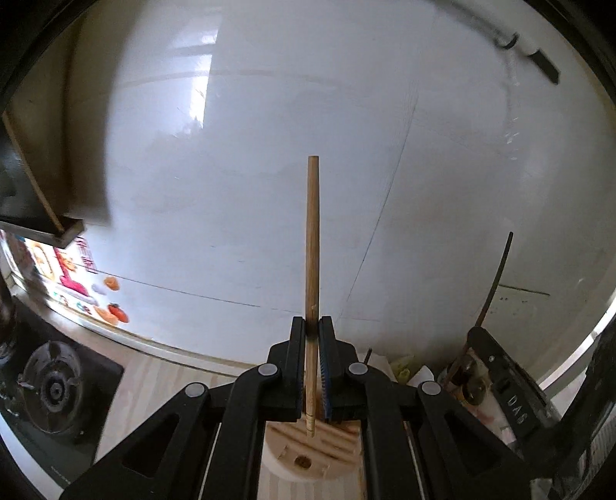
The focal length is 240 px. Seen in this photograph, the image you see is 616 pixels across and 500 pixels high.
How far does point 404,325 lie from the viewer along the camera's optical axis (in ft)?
1.198

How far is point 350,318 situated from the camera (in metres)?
0.352

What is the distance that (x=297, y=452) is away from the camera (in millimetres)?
198

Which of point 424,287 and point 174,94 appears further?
point 424,287

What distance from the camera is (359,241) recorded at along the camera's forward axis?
0.905 ft

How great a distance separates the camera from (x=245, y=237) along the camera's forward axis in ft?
0.897

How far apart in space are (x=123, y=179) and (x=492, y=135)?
18.11 inches

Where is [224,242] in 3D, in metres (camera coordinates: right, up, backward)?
(-0.104, 0.023, -0.276)

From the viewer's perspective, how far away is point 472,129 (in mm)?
189

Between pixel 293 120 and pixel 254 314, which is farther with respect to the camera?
pixel 254 314

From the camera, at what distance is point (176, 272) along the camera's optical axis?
0.304m

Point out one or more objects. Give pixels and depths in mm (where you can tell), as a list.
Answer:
- light wooden chopstick (312, 246): 113 mm
- gas burner (49, 389)
- wooden-topped utensil holder (308, 458): 194 mm
- white tiled wall (269, 154): 218 mm

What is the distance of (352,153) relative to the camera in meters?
0.217

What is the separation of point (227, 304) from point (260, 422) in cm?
30.7

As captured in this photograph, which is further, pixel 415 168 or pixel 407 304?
pixel 407 304

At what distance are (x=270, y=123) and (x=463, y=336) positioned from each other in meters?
0.502

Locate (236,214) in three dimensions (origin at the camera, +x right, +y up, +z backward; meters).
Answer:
(-0.083, 0.053, -0.256)

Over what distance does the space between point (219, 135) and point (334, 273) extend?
21.4 centimetres
